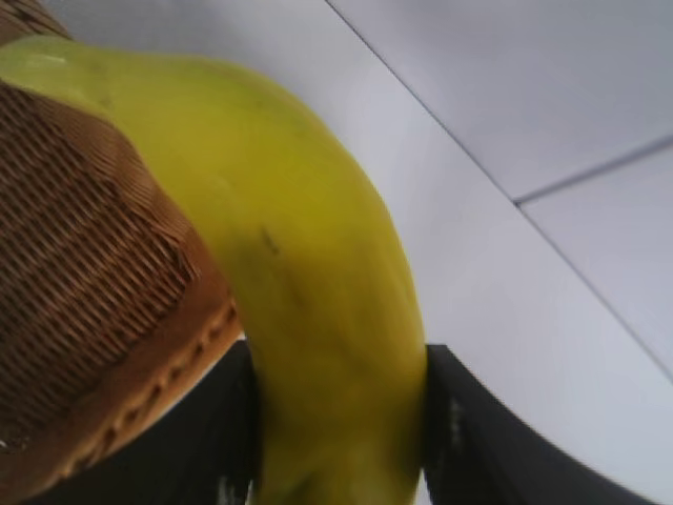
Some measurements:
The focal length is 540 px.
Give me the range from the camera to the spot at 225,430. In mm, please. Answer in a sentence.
In this image, the depth of the spot at 225,430 is roughly 87 mm.
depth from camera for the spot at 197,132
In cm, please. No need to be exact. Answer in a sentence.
Looking through the camera, the spot at 197,132 is about 10 cm away.
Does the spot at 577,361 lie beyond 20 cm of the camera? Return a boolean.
True
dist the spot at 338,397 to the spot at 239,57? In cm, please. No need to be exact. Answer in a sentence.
Going straight from the spot at 338,397 to the spot at 239,57 covers 28 cm.
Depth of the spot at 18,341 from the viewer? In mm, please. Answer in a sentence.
The distance between the lens and the spot at 18,341 is 280 mm.
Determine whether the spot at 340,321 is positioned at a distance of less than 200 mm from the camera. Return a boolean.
True
